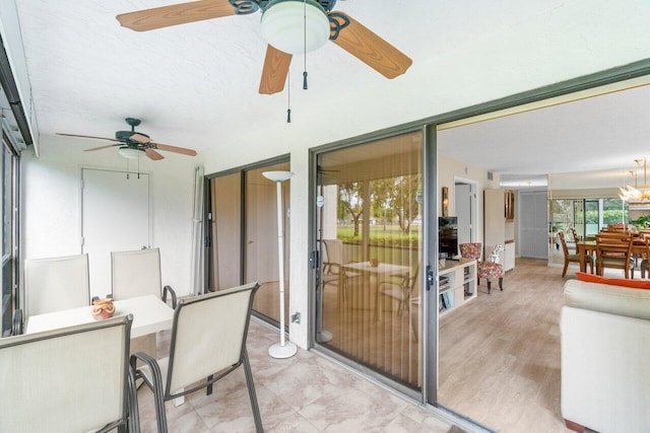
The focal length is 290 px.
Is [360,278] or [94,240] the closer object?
[360,278]

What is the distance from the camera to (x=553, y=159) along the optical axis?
212 inches

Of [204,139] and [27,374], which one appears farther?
[204,139]

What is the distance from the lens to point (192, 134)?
3.89 meters

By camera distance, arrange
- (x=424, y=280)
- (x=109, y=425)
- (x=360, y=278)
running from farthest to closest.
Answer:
(x=360, y=278) → (x=424, y=280) → (x=109, y=425)

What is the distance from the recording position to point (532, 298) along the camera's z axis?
4.80 m

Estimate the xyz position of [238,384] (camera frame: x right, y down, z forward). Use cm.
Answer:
(-73, 142, 245)

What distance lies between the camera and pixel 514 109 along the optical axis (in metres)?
1.76

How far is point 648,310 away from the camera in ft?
5.66

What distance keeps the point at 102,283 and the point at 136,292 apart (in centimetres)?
181

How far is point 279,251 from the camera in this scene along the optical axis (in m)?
3.01

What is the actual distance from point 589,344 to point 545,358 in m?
1.26

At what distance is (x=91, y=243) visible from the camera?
13.6 feet

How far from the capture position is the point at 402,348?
228cm

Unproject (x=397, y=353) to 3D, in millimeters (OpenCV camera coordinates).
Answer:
(578, 1091, 2312)

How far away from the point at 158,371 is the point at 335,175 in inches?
78.3

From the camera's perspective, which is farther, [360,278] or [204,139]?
[204,139]

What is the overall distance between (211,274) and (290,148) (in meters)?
2.82

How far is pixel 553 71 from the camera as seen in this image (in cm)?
155

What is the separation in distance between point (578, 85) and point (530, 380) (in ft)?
7.63

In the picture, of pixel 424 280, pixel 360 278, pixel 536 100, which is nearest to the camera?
pixel 536 100

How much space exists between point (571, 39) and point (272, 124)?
2.71 metres

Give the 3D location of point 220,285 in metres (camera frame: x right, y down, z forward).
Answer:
(-1.67, 1.11, 4.67)
